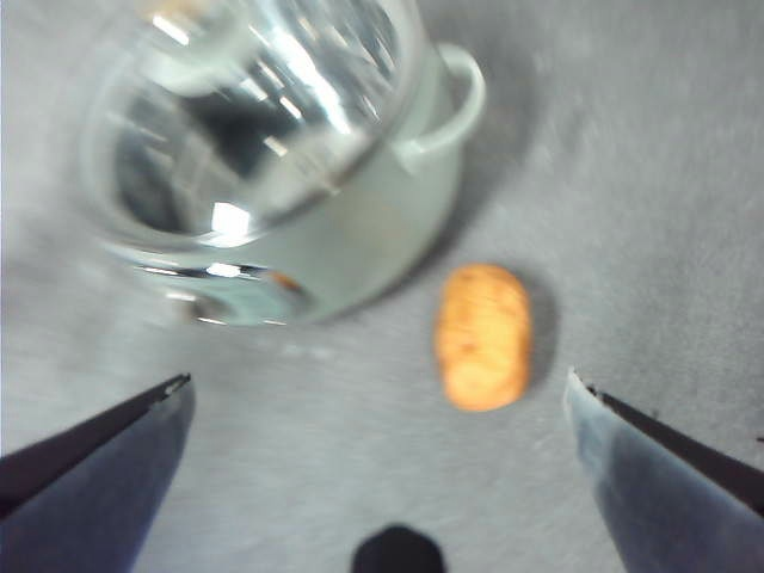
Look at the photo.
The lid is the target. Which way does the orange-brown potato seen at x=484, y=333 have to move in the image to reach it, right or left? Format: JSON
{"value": "left"}
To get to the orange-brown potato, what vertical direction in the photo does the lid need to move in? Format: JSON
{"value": "down"}
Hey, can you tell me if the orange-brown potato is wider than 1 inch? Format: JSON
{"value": true}
